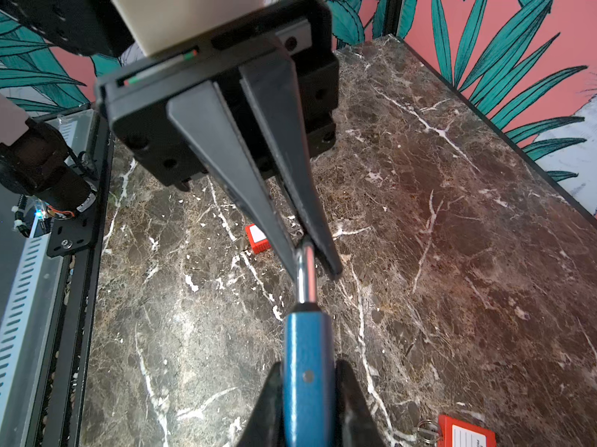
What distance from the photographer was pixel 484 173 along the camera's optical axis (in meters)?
0.407

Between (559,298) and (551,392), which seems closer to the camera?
(551,392)

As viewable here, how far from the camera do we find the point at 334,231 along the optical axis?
38.4 centimetres

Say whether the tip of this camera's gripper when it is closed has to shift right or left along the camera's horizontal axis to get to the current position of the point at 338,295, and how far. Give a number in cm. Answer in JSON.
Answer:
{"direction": "right", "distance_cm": 5.2}

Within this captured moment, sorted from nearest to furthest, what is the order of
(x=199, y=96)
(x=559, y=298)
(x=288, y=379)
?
1. (x=288, y=379)
2. (x=199, y=96)
3. (x=559, y=298)

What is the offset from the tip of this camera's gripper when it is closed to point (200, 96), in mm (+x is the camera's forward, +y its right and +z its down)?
(2, -39, -97)

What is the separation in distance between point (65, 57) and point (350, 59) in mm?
631

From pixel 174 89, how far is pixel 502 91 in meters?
0.589

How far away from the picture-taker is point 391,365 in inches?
11.26

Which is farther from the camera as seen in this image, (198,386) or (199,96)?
(198,386)

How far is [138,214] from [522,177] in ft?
2.101

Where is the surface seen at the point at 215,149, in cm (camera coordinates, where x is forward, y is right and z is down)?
(9.4, -3.0, -2.5)

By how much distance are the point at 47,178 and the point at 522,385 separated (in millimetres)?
664

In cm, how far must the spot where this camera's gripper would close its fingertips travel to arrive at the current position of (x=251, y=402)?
24.2

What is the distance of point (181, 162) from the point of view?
129mm

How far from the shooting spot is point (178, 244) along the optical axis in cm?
40.5

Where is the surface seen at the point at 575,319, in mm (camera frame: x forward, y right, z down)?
(285, 332, 107)

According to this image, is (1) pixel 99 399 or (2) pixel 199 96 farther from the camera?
(1) pixel 99 399

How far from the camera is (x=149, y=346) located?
0.330 m

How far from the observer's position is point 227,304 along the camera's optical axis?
347 mm

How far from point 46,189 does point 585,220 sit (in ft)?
2.610

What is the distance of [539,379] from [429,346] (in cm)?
11.5

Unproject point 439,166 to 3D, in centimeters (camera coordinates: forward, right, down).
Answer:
(42.5, 24.3, -9.1)

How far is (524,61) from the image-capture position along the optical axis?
41.1cm

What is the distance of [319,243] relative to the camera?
0.302 ft

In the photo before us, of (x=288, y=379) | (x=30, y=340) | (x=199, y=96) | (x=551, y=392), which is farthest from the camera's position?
(x=30, y=340)

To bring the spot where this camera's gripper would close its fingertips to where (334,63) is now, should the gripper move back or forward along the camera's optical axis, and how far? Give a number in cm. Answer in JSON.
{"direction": "forward", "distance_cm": 2.6}
